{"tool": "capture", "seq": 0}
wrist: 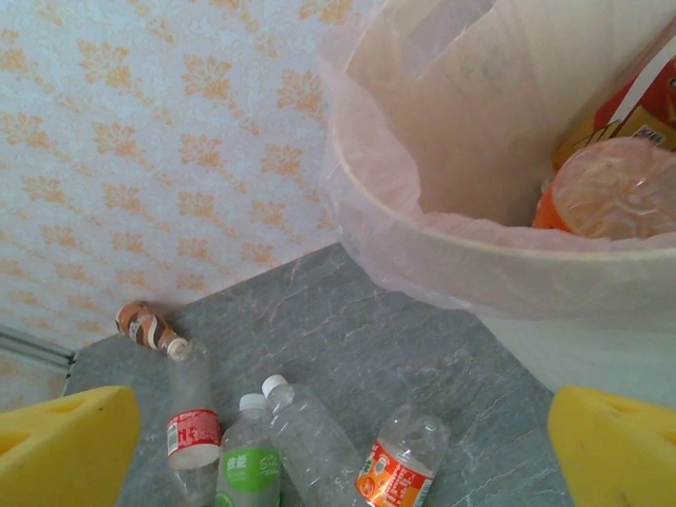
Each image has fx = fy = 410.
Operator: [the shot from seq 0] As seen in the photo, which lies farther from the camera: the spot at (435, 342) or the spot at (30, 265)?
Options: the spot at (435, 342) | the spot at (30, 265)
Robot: the spot at (30, 265)
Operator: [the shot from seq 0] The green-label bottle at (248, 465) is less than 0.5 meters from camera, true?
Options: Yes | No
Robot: Yes
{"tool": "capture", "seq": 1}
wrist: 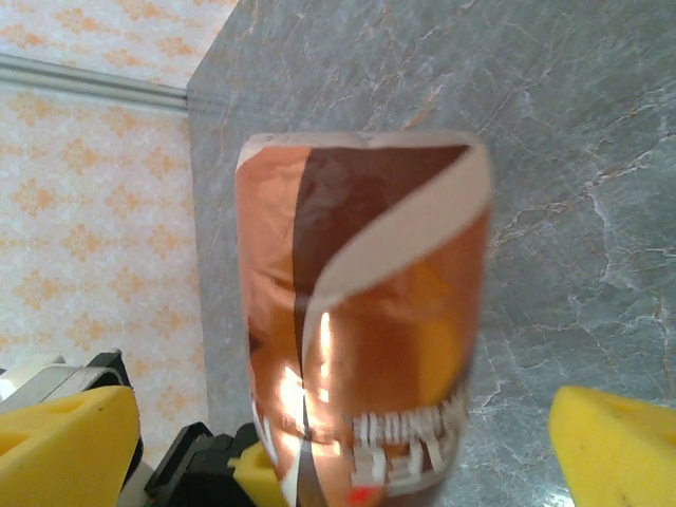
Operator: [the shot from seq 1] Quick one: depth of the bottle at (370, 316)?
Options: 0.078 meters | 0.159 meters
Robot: 0.078 meters
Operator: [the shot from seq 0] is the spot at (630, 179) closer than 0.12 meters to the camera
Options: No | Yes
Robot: No
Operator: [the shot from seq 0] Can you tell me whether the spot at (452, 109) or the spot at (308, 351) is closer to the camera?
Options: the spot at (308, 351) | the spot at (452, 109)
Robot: the spot at (452, 109)
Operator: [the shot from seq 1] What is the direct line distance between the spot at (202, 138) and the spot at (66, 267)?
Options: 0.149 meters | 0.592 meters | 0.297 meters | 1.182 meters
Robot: 0.297 meters
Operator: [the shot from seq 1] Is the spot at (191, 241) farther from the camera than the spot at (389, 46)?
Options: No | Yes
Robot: Yes
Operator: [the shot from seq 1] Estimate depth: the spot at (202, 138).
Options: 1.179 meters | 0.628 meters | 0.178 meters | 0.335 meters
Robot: 0.628 meters
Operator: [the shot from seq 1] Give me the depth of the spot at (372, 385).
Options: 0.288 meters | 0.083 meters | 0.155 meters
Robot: 0.083 meters
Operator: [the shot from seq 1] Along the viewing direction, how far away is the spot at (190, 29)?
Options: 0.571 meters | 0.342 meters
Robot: 0.571 meters
